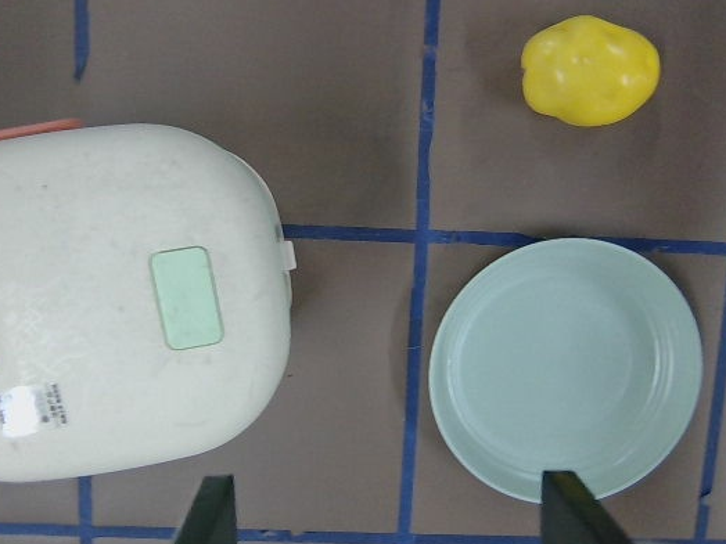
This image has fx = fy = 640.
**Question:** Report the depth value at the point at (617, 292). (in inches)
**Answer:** approx. 18.9 inches

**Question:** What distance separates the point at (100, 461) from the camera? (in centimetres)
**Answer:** approx. 29.7 centimetres

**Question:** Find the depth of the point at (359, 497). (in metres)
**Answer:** approx. 0.502 metres

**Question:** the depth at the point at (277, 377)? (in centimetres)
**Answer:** approx. 31.0 centimetres

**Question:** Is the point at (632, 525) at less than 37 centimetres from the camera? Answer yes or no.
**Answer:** no

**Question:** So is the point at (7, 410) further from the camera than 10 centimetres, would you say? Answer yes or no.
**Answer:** yes

